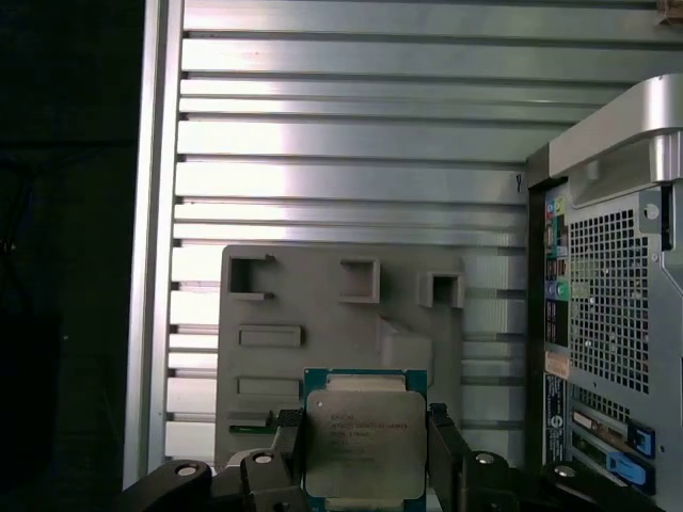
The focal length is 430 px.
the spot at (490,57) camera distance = 40 centimeters
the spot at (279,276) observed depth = 38 centimeters
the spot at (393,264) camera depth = 39 centimeters
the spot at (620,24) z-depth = 40 centimeters
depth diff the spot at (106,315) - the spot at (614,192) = 95 centimeters
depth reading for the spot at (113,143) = 124 centimeters
